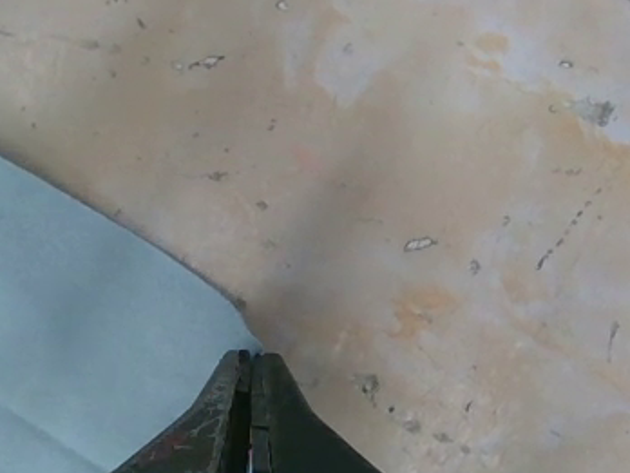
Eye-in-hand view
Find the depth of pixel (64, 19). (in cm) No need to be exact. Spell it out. Sixteen centimetres.
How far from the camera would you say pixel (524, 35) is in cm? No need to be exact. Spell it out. Sixteen centimetres.
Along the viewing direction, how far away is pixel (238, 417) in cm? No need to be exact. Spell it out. Eleven centimetres.
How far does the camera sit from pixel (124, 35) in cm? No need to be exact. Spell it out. Sixteen centimetres.
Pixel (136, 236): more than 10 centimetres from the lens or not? Yes.
